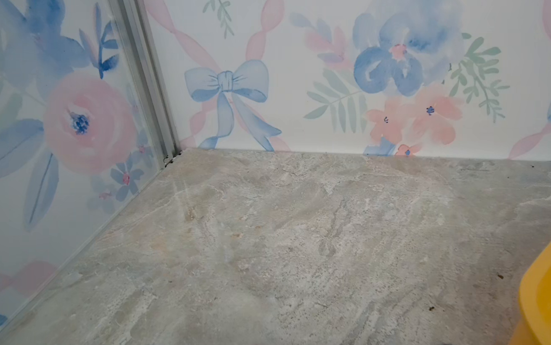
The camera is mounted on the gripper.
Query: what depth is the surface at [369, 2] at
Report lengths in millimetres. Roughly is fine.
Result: Maybe 392mm.
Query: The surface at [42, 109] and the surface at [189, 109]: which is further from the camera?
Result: The surface at [189, 109] is the more distant one.
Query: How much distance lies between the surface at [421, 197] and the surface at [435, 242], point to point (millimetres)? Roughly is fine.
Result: That's roughly 77mm.
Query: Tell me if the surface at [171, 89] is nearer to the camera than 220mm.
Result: No.
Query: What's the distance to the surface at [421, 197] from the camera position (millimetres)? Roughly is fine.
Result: The camera is 336mm from the surface at [421, 197].
